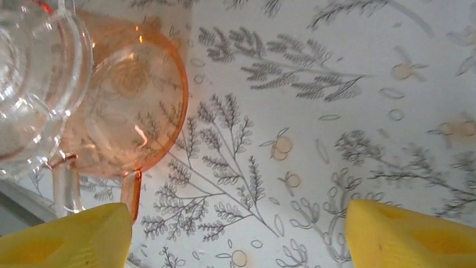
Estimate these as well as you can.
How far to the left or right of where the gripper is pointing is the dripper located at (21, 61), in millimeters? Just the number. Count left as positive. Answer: +88
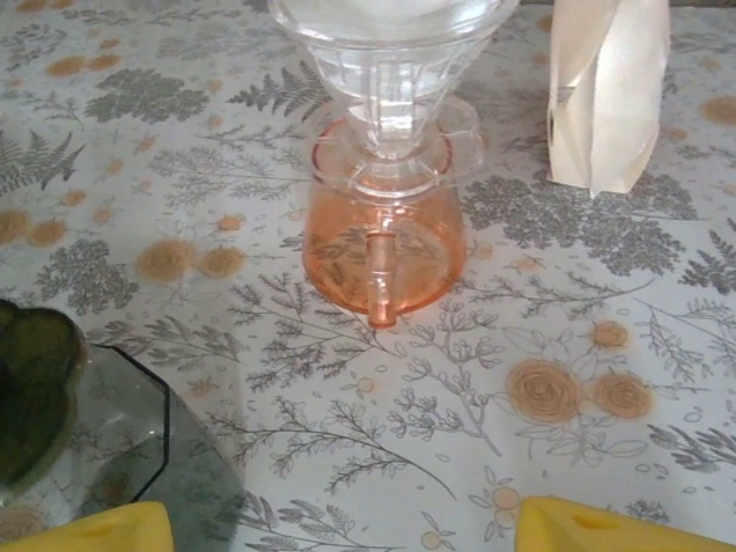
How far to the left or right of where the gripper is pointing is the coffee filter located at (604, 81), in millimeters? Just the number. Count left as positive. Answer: -169
